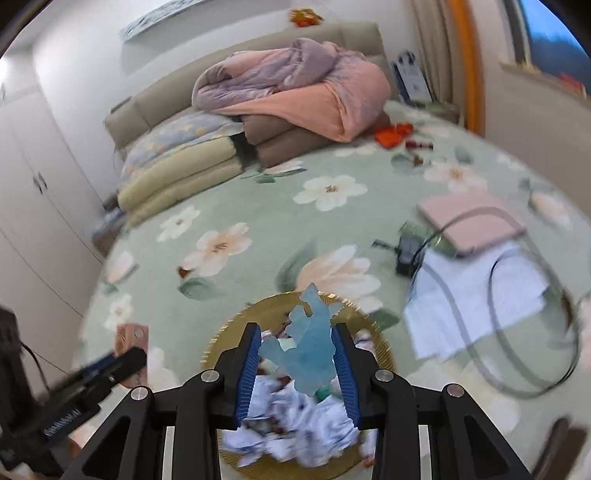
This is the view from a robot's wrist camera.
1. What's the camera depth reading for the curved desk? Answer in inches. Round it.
I can't find the curved desk in this picture.
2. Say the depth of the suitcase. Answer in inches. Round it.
This image doesn't seem to have a suitcase in it.
3. Can you see whether pixel (154, 228) or pixel (171, 260) is farther from the camera?
pixel (154, 228)
